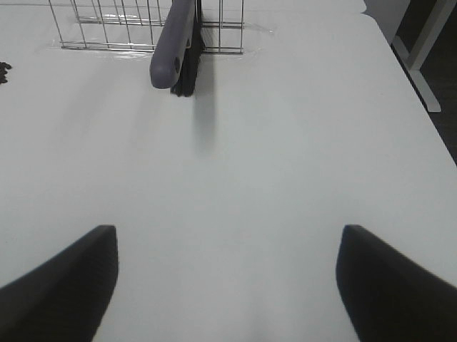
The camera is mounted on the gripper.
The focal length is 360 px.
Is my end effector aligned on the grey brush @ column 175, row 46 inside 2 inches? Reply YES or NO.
NO
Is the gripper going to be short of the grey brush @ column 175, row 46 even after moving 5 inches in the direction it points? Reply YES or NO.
YES
